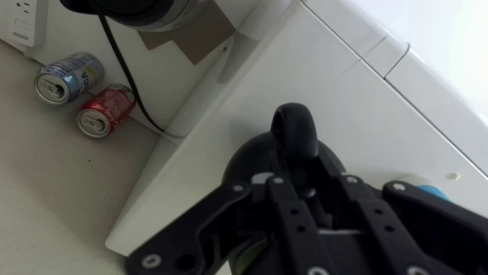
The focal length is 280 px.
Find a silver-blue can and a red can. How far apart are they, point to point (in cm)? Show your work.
Silver-blue can: pixel (65, 79), depth ≈ 44.5 cm
Red can: pixel (102, 115), depth ≈ 47.4 cm
Difference in the image plane ≈ 7.0 cm
Depth difference = 47.4 - 44.5 = 2.9 cm
Straight-line distance = √(difference in the image plane² + depth difference²) = √(7.0² + 2.9²) = 7.6 cm
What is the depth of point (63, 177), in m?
0.415
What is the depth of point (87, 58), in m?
0.515
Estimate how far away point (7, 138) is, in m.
0.410
